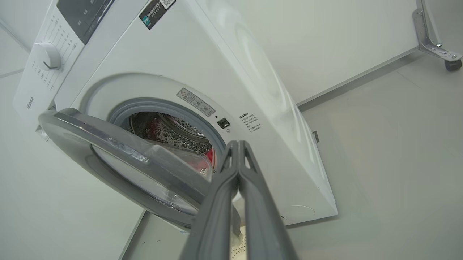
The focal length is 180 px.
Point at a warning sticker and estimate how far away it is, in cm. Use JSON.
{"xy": [185, 95], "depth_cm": 33.6}
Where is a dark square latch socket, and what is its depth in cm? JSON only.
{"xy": [224, 124], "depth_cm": 36.1}
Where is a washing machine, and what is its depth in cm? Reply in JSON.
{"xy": [152, 85], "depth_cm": 33.4}
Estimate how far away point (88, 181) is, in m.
0.98
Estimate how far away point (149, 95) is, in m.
0.35
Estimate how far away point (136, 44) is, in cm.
28.1
